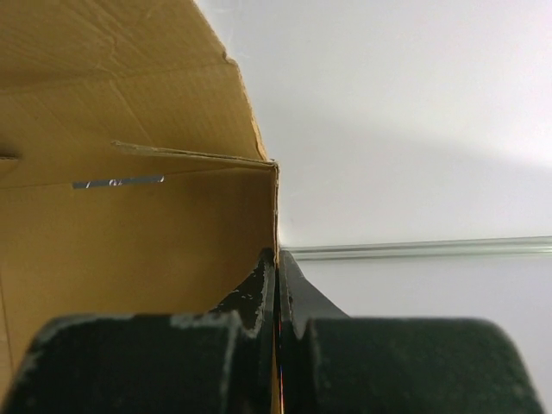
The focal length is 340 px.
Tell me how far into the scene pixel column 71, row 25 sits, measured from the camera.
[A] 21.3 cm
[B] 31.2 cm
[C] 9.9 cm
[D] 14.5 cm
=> C
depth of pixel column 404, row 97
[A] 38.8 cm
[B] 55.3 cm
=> B
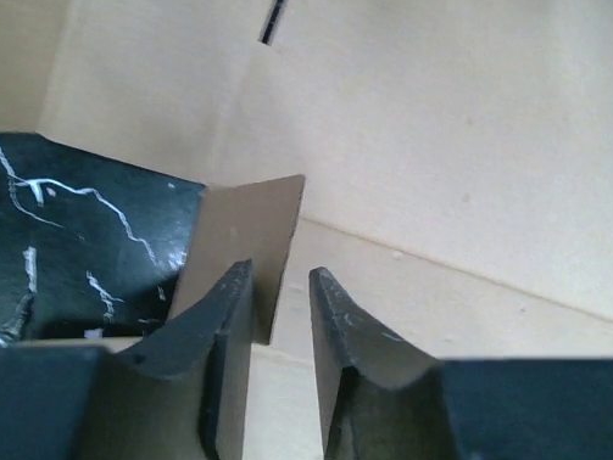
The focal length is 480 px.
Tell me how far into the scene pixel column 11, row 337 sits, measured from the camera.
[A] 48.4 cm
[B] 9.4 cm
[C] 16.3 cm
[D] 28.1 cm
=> C
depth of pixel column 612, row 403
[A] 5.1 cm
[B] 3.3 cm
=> B
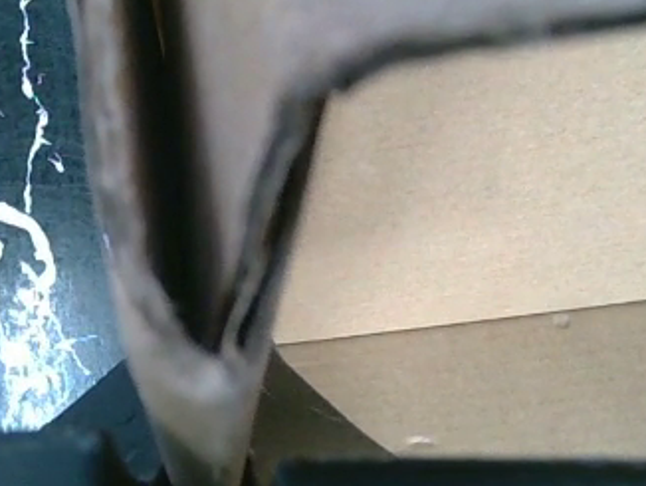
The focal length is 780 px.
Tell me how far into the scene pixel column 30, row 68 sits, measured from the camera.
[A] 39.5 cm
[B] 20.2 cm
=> B
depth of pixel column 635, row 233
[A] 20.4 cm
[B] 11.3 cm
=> A
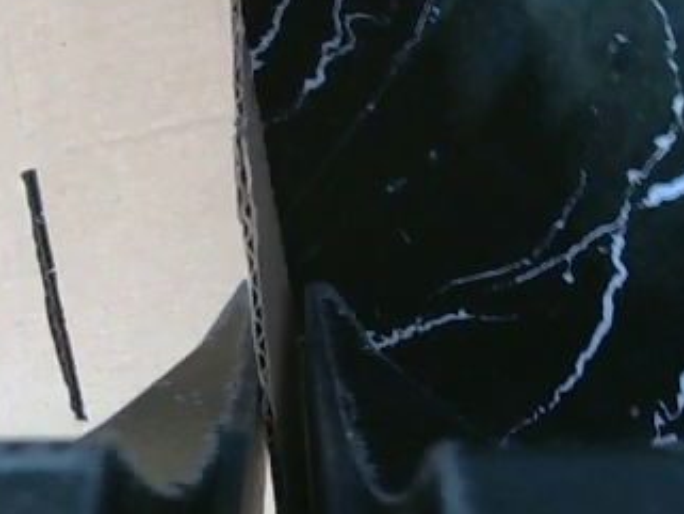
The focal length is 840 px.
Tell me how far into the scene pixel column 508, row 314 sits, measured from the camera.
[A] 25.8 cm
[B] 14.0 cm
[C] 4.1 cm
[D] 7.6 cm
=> B
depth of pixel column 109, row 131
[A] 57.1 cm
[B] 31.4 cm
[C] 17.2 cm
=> C
